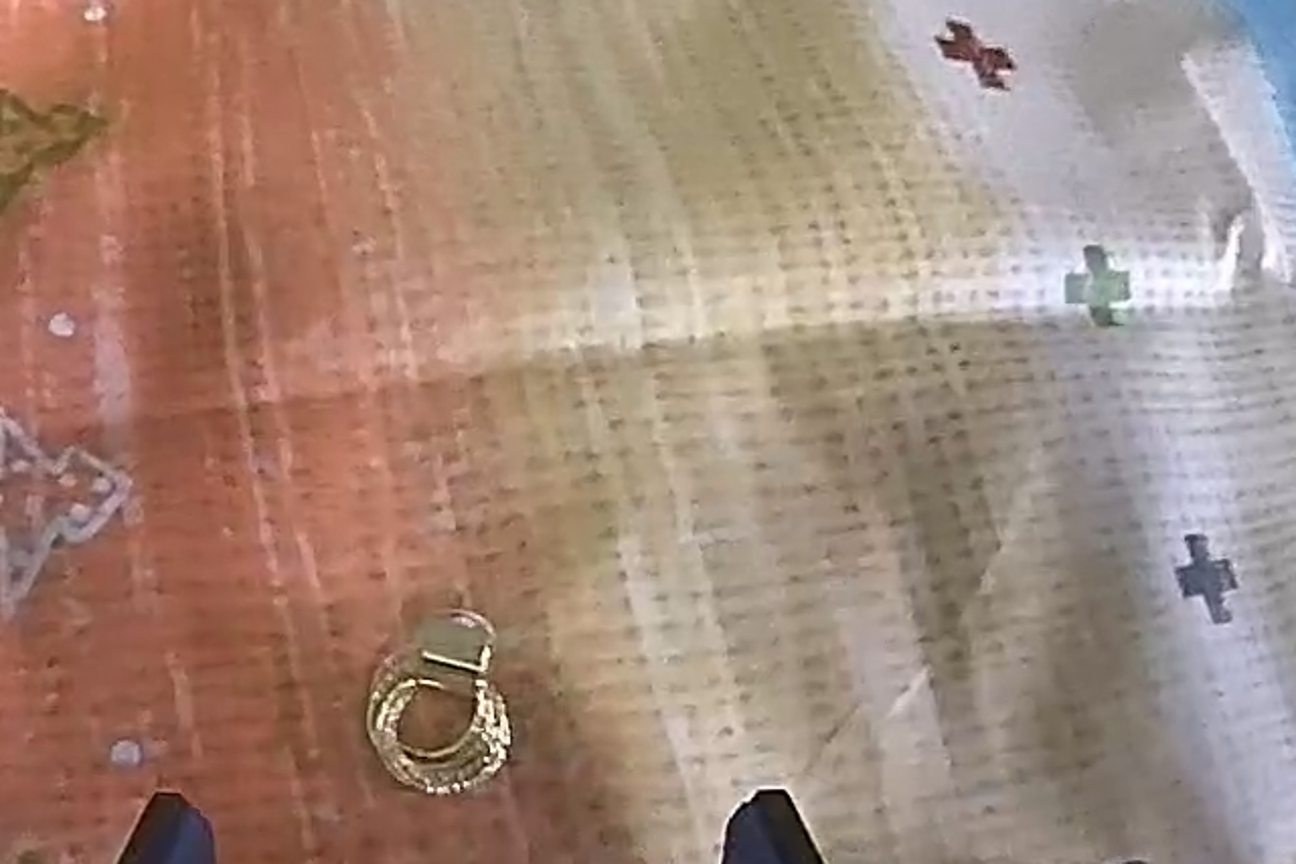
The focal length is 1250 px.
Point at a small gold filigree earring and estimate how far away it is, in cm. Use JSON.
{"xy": [440, 715], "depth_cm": 16.6}
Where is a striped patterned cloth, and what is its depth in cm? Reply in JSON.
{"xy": [851, 158], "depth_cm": 21.2}
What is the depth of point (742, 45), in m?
0.222
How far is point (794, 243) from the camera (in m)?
0.203
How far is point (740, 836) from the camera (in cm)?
11.7
